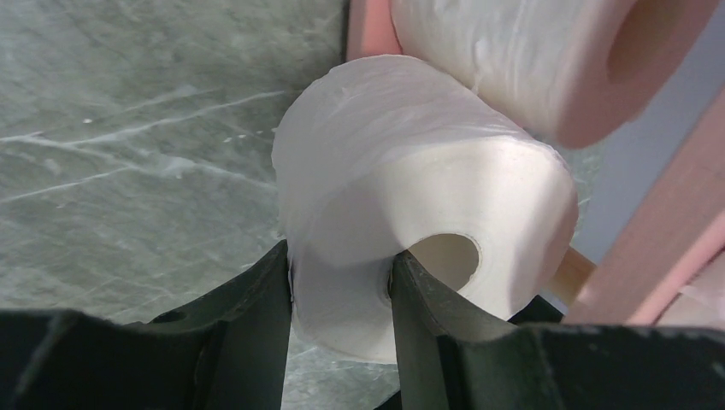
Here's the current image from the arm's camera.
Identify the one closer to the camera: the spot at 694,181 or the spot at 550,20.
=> the spot at 694,181
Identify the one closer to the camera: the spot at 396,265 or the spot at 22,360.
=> the spot at 22,360
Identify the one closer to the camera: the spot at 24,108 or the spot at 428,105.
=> the spot at 428,105
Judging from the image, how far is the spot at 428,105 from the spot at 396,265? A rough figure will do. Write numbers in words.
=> two inches
